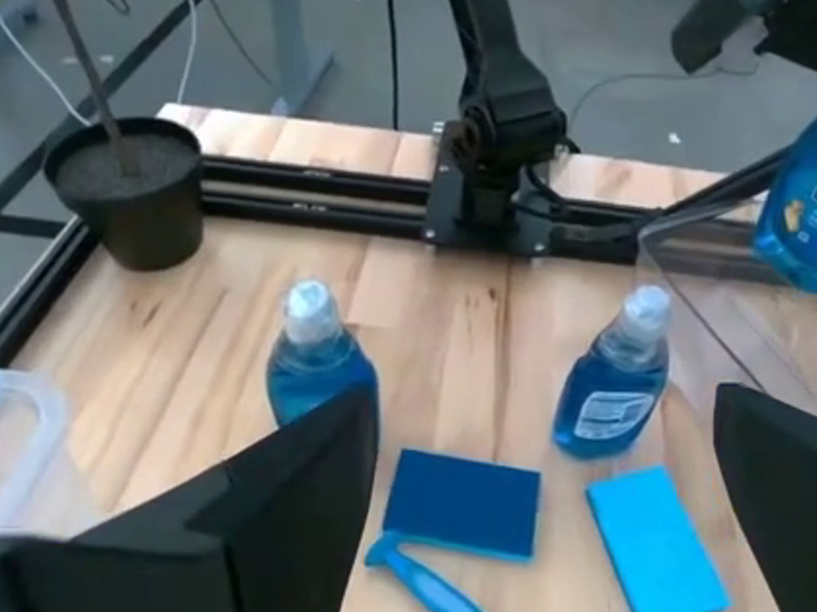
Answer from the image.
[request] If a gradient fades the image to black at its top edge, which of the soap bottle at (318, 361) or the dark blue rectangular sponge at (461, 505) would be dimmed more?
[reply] the soap bottle
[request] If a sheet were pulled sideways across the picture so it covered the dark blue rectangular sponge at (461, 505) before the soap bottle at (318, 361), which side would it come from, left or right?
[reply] right
